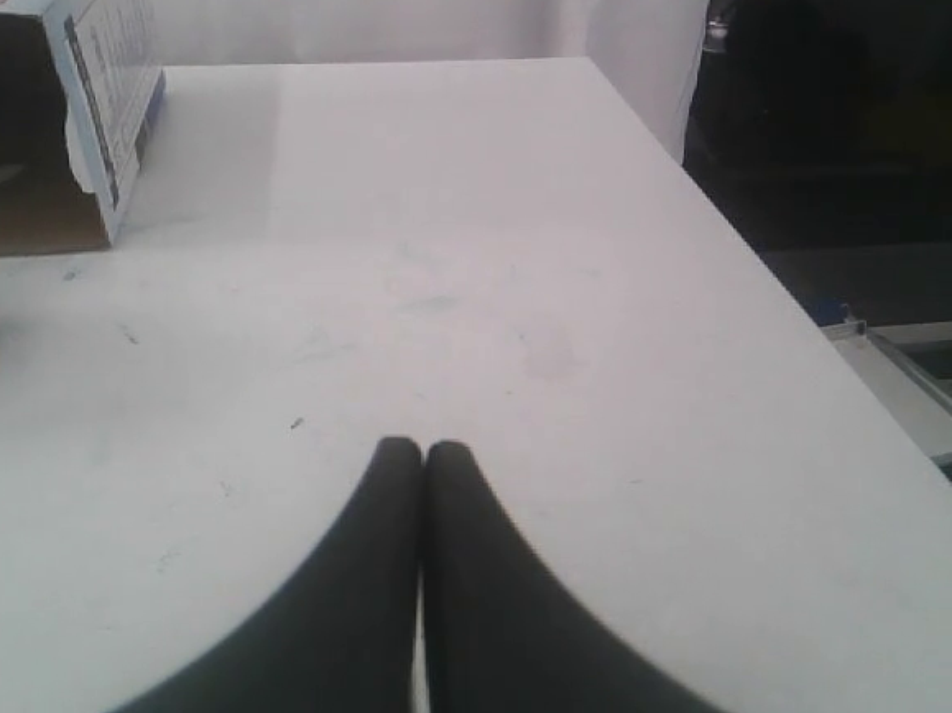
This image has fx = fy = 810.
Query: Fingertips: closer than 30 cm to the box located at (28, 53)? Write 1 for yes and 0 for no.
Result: 0
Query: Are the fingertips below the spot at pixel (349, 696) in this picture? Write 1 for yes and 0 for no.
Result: 0
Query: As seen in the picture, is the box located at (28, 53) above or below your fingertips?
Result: above
